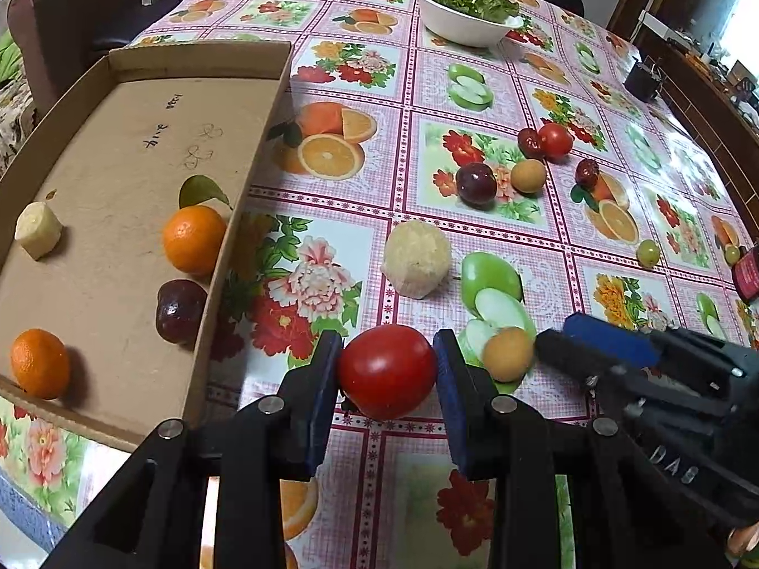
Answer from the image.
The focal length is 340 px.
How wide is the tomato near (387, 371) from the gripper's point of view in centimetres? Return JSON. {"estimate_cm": 3.2}
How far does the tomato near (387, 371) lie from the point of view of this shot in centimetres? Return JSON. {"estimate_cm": 10.0}
